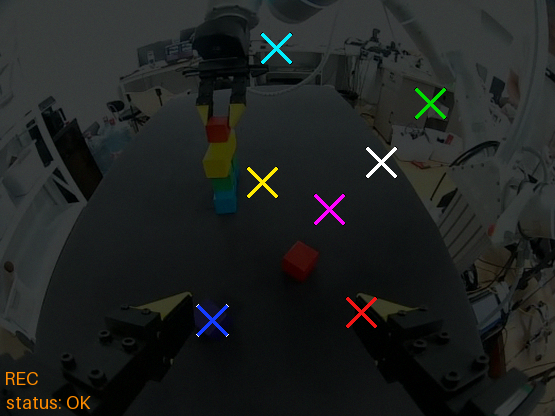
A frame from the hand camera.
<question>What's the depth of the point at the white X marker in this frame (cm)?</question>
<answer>43.3 centimetres</answer>
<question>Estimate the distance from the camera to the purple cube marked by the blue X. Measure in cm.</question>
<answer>19.8 centimetres</answer>
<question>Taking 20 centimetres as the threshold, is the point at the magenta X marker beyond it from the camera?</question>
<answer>Yep</answer>
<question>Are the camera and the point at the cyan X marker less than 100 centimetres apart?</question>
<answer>Nope</answer>
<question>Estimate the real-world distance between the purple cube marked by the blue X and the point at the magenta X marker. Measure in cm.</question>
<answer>23.2 centimetres</answer>
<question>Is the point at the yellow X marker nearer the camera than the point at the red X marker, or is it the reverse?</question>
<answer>The point at the red X marker</answer>
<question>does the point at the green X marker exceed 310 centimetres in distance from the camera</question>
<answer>Nope</answer>
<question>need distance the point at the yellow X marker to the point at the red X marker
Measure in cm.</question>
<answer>31.4 centimetres</answer>
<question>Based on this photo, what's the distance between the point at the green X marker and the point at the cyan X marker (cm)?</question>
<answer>176.8 centimetres</answer>
